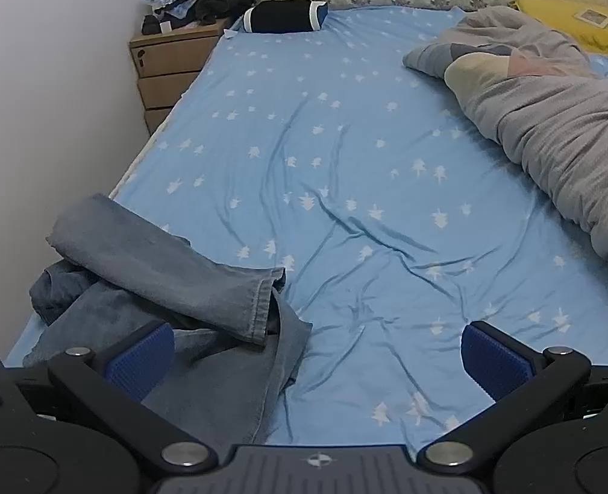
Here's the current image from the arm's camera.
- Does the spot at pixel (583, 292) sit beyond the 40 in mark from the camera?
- No
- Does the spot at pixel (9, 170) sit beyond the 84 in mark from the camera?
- No
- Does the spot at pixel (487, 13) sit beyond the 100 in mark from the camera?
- No
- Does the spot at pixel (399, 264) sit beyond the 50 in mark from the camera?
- No
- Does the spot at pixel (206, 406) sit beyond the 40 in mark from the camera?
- No
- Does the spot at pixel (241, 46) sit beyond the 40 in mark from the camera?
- Yes
